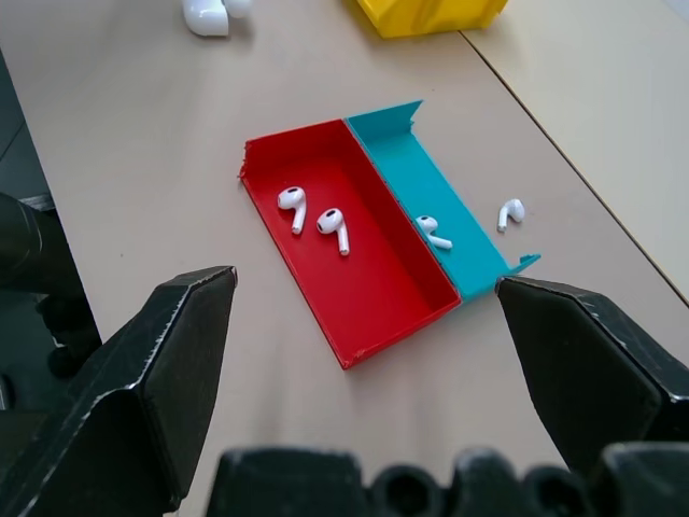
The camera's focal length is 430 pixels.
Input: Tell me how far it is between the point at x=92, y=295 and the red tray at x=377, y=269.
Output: Around 6 inches, point to point.
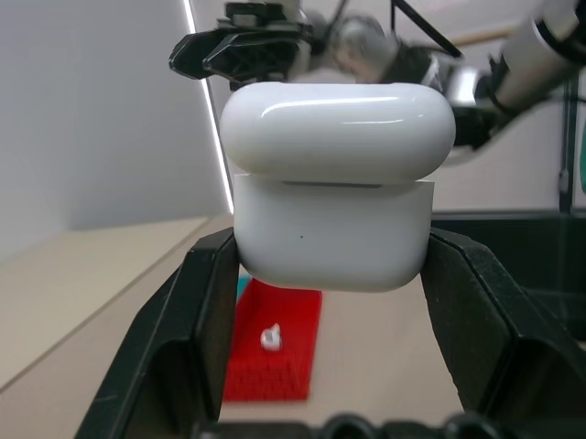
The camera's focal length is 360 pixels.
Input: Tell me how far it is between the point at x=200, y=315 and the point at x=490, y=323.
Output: Around 2 inches, point to point.
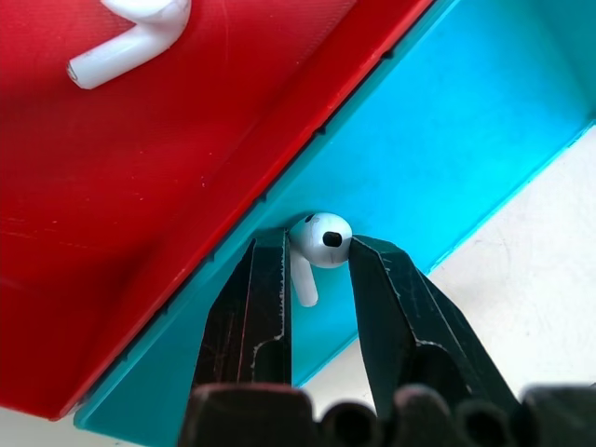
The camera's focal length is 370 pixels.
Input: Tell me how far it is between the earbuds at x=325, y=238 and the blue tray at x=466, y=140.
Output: Around 2 inches, point to point.
